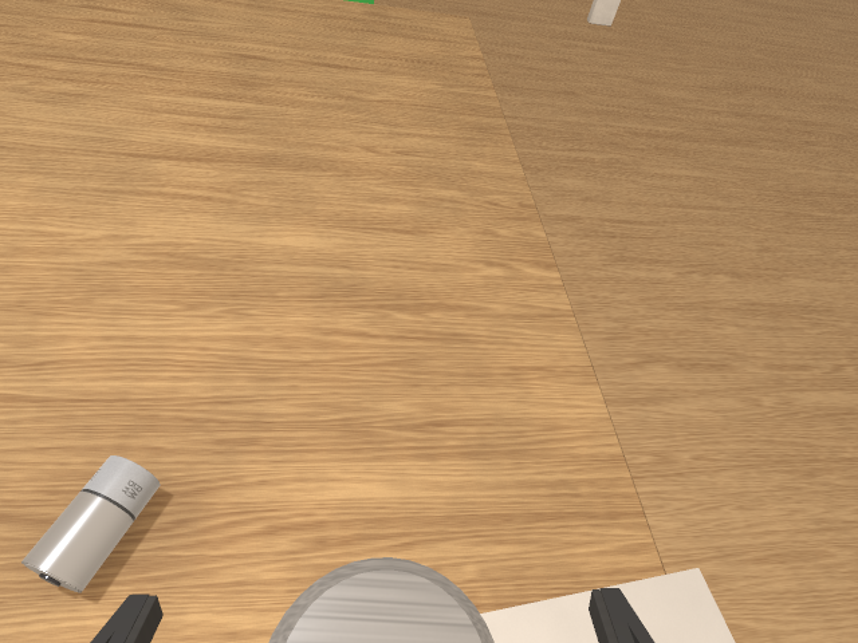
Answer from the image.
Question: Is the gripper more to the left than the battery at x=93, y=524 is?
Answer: No

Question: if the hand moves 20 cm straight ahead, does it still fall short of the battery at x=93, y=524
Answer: No

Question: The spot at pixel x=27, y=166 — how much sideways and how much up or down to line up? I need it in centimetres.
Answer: 27.5 cm left, then 3.2 cm up

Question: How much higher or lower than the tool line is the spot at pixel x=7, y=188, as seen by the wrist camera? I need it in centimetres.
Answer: 2.2 cm up

